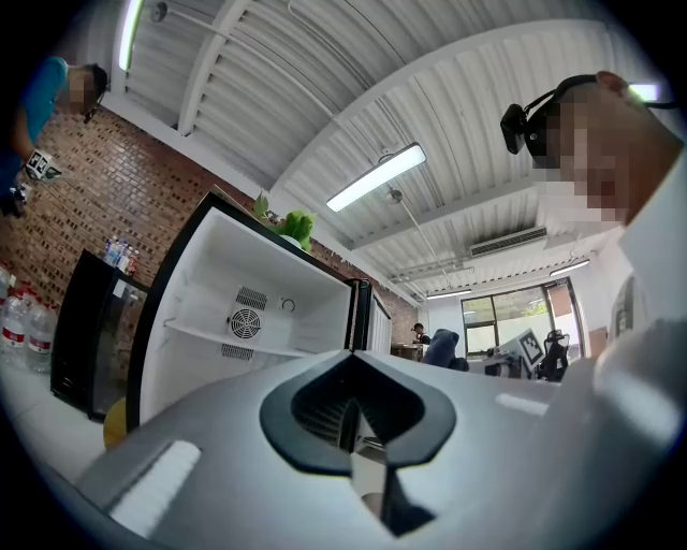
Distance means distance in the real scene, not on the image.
### What's the as-the-crow-flies distance from the spot at pixel 223,150 to the spot at pixel 385,228?
~2.7 m

### For the spot at pixel 251,272 and the spot at pixel 330,245, whose distance to the camera is larger?
The spot at pixel 330,245, by depth.

### What's the distance from my viewpoint to the spot at pixel 329,163?
Somewhere near 1.8 m.

### How do the spot at pixel 471,314 and the fridge located at 251,322 compare, which is closer to the camera?
The fridge located at 251,322.

